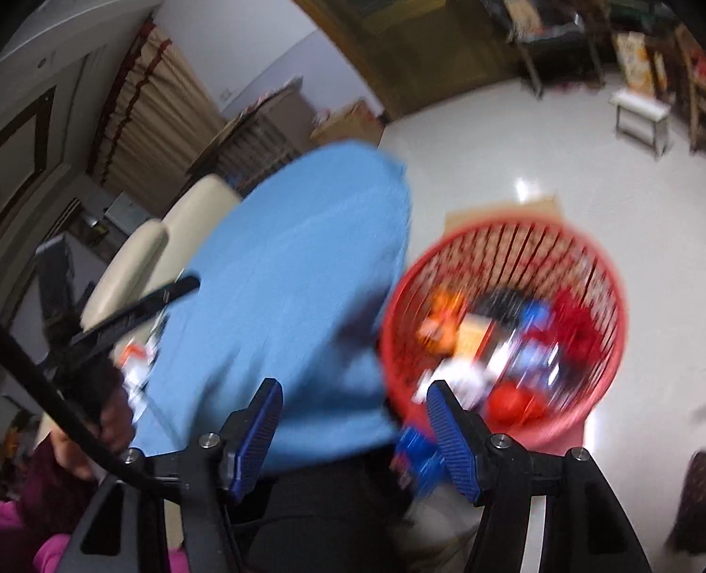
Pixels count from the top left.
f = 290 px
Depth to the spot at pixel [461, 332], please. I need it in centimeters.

Approximately 30.2 cm.

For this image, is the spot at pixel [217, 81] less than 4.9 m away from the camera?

Yes

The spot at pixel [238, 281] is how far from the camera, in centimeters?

Maybe 49.5 cm.

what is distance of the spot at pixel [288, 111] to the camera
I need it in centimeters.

206.0 cm from the camera.

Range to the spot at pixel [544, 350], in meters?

0.246 m, roughly.

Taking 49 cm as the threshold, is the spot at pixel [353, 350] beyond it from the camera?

No

